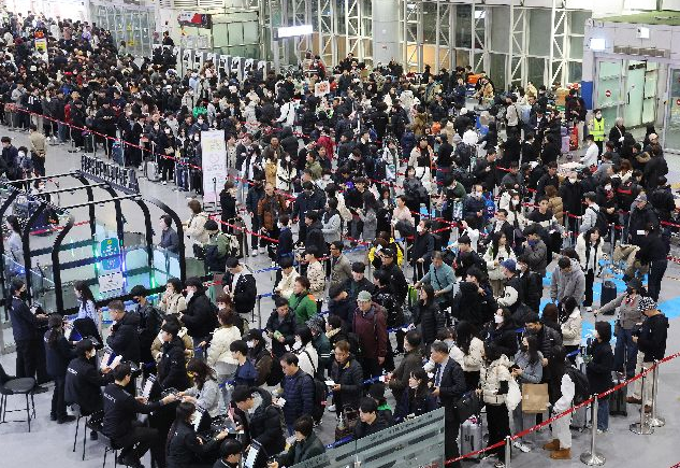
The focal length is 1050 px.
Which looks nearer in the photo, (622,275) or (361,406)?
(361,406)

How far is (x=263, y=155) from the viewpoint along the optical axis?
71.0ft

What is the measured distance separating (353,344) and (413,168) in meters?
7.56

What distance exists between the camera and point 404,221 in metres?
17.1

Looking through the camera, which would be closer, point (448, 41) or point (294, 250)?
point (294, 250)

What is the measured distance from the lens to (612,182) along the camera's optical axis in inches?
717

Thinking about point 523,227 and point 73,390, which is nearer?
point 73,390

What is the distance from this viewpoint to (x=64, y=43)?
148 ft

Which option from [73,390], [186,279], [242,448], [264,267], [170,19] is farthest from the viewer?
[170,19]

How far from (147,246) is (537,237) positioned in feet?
18.8

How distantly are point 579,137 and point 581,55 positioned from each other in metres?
5.46

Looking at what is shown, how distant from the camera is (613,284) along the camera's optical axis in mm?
15870

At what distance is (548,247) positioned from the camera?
16.5 meters

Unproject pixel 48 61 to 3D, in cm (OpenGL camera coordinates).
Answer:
(-1157, 683, -4187)

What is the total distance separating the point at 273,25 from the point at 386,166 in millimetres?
22921

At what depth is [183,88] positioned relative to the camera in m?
31.6

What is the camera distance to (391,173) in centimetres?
2144

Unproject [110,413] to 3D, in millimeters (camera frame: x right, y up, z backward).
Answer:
(-2358, -1840, -10804)

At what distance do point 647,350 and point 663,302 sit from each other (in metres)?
4.34

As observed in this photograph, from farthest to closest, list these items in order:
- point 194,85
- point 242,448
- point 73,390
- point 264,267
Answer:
point 194,85
point 264,267
point 73,390
point 242,448

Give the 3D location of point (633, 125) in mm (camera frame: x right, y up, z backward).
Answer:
(7992, 2957, -28706)

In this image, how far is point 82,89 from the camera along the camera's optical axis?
3190 cm

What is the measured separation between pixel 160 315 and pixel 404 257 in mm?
5692
